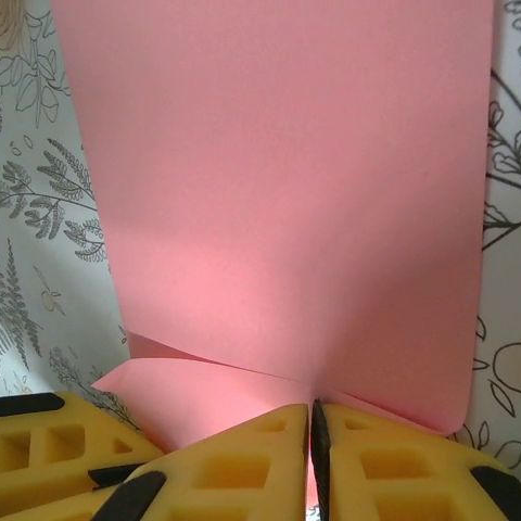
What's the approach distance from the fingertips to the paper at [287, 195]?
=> approx. 1.2cm
